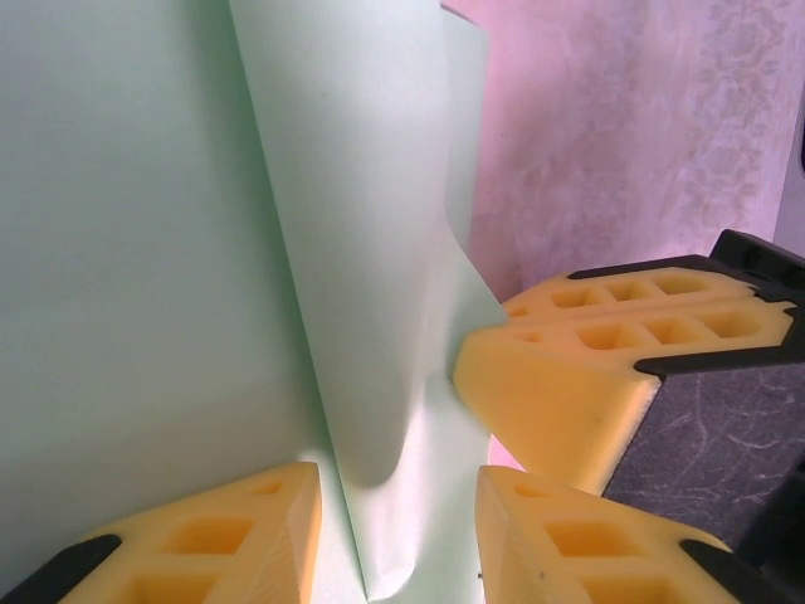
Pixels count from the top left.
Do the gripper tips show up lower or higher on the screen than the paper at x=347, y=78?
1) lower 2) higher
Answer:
1) lower
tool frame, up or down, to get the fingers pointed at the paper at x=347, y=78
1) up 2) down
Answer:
1) up
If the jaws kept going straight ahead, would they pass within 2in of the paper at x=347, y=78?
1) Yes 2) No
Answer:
2) No
